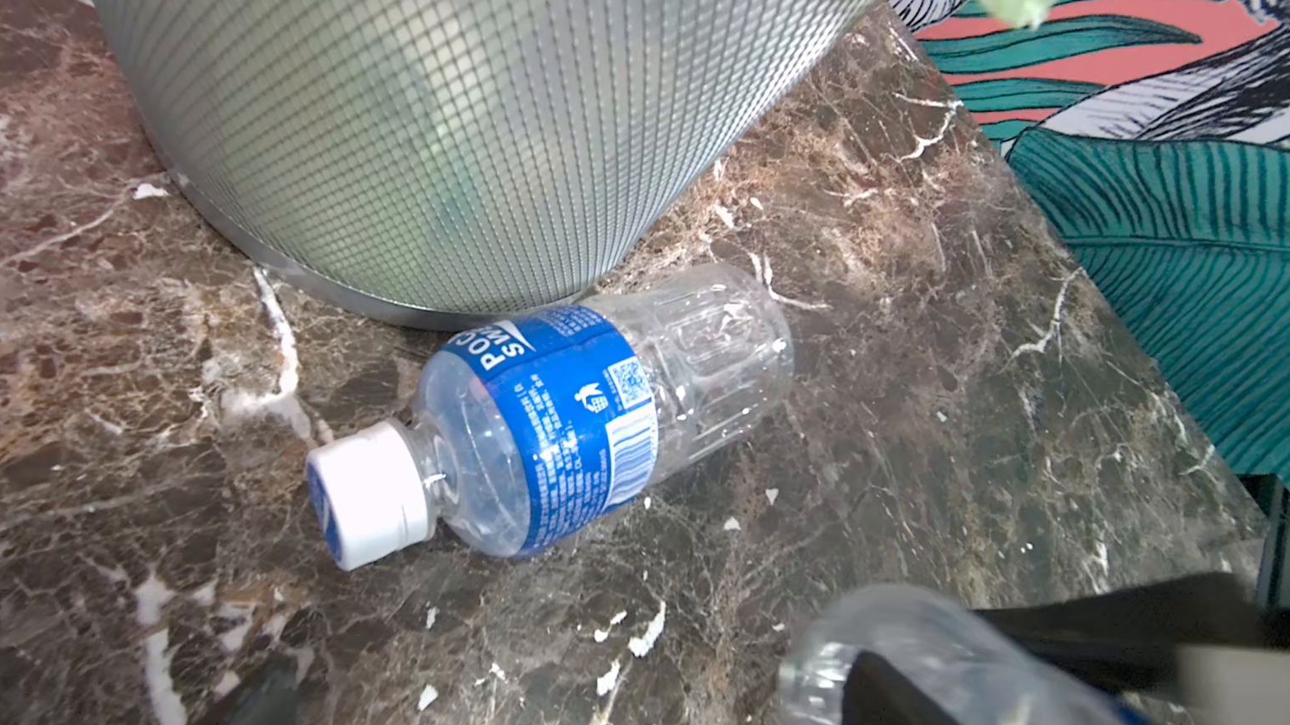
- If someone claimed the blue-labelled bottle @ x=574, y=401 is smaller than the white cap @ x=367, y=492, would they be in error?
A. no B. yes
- B. yes
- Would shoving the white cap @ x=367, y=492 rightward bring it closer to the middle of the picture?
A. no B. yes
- B. yes
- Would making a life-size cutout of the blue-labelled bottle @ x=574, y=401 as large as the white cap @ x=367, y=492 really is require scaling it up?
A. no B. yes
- A. no
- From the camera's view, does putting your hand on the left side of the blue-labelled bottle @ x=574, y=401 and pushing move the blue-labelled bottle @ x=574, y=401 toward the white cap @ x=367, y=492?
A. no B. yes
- A. no
